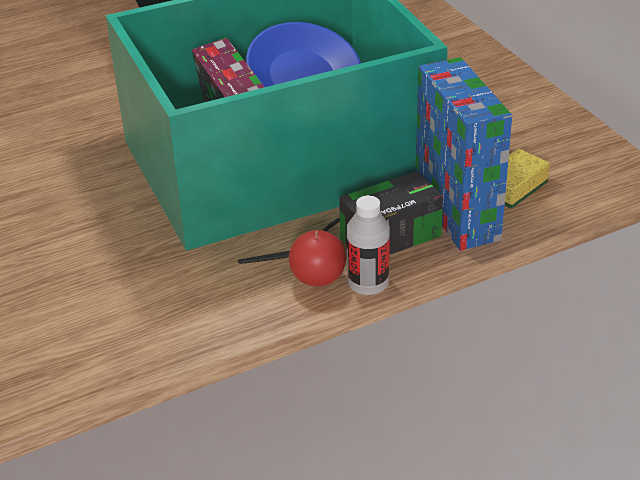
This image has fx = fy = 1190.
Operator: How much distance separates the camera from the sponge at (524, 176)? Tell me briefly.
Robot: 1.70 metres from the camera.
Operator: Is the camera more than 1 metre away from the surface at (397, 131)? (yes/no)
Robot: yes
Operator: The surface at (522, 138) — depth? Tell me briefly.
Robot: Roughly 1.84 metres from the viewpoint.
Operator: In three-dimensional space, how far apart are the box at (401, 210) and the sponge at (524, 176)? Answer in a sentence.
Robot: They're about 0.22 metres apart.
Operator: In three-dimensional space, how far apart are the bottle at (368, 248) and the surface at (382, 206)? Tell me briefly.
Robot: Straight line: 0.10 metres.
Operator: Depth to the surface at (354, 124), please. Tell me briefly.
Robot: Roughly 1.64 metres.
